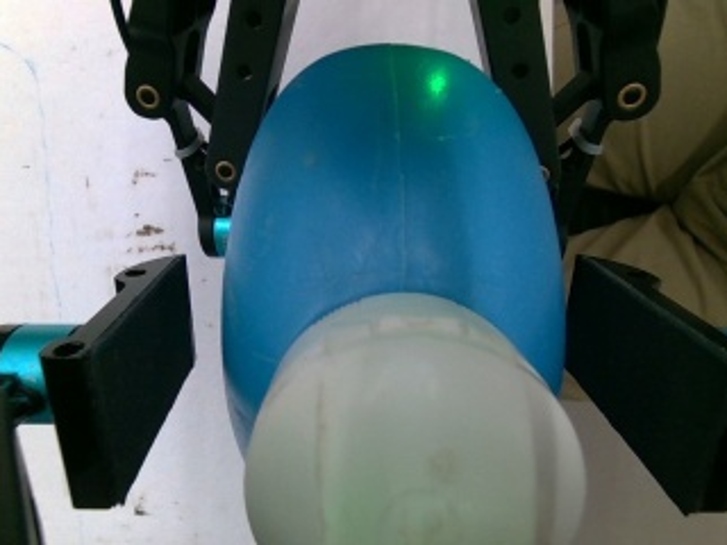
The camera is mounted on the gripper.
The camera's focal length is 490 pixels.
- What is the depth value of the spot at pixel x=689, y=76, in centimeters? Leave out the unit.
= 39.8
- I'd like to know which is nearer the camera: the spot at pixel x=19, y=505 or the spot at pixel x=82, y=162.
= spot at pixel x=19, y=505
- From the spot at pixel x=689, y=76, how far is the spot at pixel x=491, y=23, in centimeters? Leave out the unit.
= 38.7
